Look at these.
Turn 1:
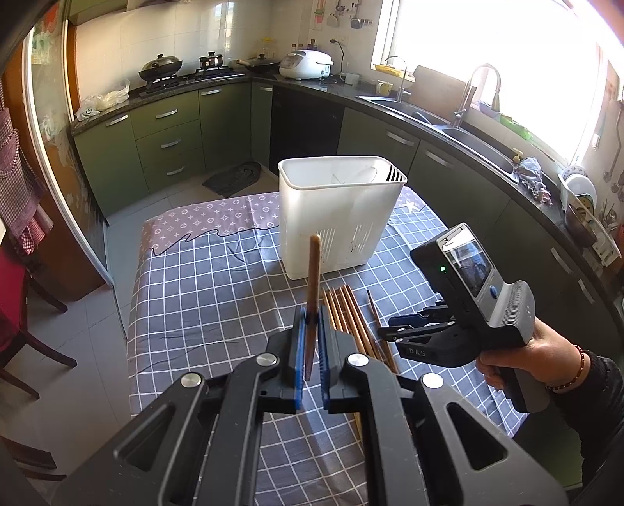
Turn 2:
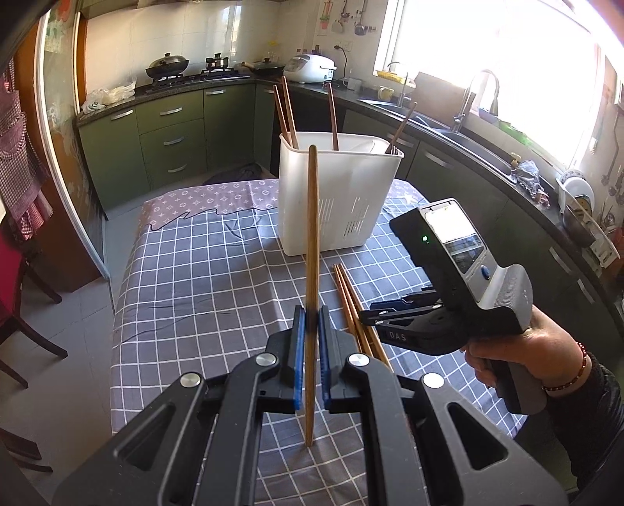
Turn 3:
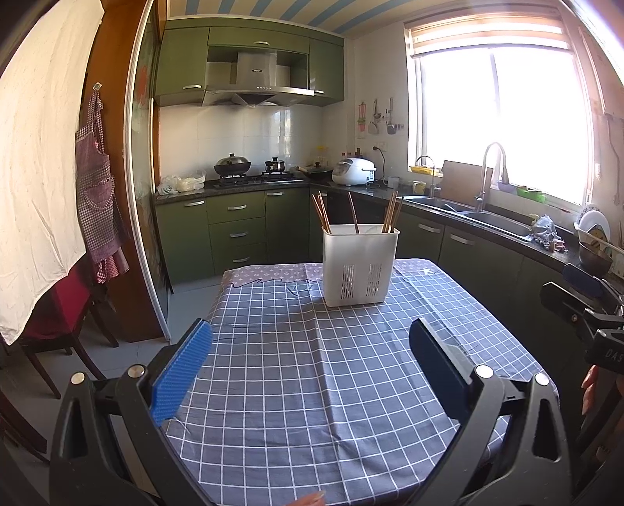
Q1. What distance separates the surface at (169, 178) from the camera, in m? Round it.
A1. 1.64

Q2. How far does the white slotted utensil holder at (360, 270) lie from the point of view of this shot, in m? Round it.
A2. 0.45

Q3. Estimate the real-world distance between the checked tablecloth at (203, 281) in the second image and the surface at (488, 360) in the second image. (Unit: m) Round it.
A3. 0.32

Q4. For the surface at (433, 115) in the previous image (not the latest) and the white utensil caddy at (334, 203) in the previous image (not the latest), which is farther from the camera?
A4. surface at (433, 115) in the previous image (not the latest)

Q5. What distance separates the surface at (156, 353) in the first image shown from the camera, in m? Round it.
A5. 0.24

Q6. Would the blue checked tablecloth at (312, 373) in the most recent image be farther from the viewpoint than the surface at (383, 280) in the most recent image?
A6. no

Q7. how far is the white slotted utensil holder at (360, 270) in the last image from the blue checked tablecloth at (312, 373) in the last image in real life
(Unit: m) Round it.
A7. 0.22

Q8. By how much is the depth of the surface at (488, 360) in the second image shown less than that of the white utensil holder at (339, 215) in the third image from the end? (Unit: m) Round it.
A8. 0.12

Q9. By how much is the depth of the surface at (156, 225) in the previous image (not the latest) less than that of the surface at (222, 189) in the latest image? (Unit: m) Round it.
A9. 1.35

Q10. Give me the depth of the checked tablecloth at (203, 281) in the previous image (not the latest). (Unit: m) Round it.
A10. 0.28

